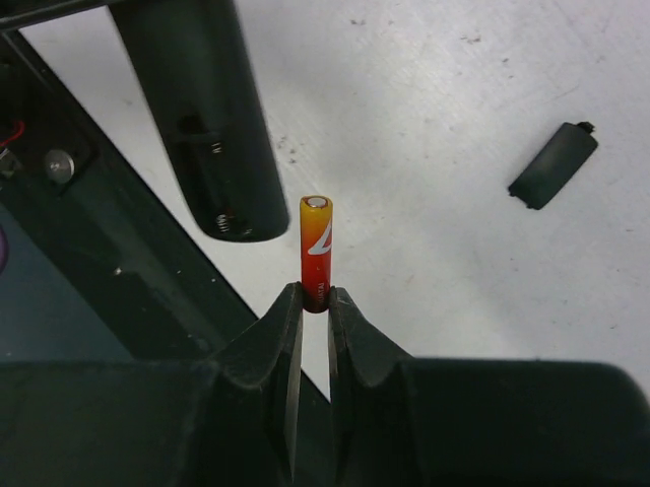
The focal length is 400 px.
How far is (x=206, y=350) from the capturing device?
373mm

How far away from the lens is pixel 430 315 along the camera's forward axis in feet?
1.04

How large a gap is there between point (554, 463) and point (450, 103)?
283 millimetres

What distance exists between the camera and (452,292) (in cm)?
30.9

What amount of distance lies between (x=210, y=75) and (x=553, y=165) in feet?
0.74

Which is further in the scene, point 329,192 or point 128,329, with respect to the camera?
point 128,329

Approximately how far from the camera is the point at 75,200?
36.8cm

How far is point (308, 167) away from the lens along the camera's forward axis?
0.31 meters

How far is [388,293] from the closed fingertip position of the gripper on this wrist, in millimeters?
182

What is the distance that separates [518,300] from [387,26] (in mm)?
221

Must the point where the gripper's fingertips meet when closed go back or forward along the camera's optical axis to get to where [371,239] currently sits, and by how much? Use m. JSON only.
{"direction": "forward", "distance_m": 0.165}

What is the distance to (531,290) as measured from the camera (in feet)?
0.97

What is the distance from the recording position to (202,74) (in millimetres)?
142

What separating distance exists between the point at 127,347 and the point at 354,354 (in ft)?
1.25

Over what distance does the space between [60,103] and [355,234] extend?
281 mm

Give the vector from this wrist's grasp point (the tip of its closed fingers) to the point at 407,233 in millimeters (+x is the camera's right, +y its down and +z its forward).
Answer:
(68, -25, 157)

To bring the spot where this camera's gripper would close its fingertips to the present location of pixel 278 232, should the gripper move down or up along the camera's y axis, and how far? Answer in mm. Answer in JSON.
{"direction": "up", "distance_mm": 23}

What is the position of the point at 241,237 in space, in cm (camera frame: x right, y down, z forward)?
(-3.7, -0.2, 18.3)

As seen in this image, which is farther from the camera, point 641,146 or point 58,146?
point 58,146

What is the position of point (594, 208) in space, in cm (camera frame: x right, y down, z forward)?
(18.7, -2.3, 27.3)

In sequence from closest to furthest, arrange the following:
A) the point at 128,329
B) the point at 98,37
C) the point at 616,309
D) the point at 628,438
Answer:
the point at 628,438
the point at 616,309
the point at 98,37
the point at 128,329

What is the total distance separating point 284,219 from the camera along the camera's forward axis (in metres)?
0.18

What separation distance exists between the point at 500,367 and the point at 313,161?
0.29m

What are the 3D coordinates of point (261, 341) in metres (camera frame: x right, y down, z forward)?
(-0.014, 0.022, 0.089)

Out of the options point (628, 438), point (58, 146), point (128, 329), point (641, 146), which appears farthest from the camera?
point (128, 329)

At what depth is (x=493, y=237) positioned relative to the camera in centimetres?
29.3
